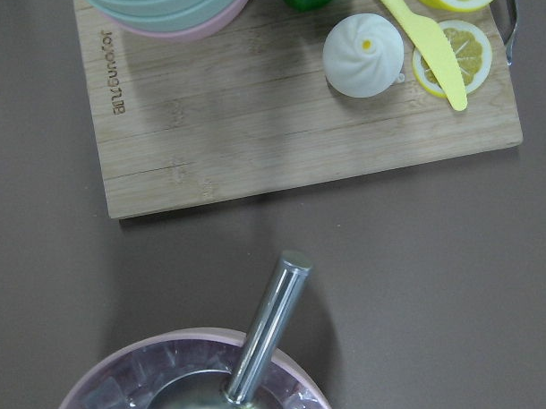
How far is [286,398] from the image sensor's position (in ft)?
0.865

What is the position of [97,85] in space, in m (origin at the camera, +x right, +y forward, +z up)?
(-0.144, 0.340, 0.098)

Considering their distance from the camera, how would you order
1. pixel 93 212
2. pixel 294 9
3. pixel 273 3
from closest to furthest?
pixel 294 9 → pixel 273 3 → pixel 93 212

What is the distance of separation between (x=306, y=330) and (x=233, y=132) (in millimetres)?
172

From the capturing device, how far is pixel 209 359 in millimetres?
268

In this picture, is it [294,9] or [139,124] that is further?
[139,124]

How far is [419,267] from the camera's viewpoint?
0.331 meters

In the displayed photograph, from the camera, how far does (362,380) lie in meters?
0.336

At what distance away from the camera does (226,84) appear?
33.0 centimetres

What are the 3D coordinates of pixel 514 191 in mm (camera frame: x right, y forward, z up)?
(190, 324, 10)

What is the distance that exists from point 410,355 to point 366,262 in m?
0.082

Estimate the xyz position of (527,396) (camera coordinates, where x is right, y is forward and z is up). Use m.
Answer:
(0.201, 0.324, -0.151)

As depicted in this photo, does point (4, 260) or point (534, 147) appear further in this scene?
point (4, 260)

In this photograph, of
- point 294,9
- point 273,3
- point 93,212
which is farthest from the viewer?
point 93,212

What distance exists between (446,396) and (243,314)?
175mm

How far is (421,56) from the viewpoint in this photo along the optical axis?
312 mm

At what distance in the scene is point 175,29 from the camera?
26.8 centimetres

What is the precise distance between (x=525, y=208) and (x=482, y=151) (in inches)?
2.29

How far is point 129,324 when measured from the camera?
35.4 cm

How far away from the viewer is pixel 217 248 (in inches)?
13.63

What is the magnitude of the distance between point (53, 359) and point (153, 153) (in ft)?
0.658

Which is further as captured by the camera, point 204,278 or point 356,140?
point 204,278

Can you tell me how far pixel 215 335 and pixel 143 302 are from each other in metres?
0.125
